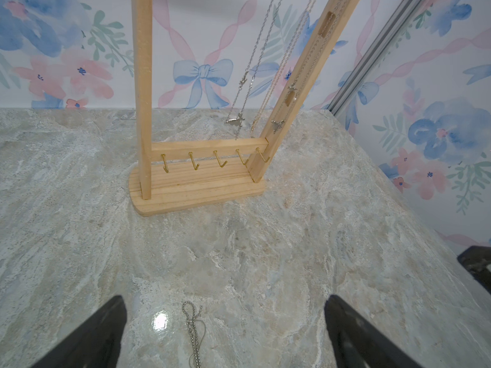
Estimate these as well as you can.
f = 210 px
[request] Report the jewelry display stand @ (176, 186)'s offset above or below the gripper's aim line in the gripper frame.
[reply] 75 mm down
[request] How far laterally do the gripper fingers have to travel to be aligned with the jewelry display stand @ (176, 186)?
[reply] 87 mm left
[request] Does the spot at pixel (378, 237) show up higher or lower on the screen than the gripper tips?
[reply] higher
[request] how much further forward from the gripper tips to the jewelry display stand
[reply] 255 mm
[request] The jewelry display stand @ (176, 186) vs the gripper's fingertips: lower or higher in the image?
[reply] higher
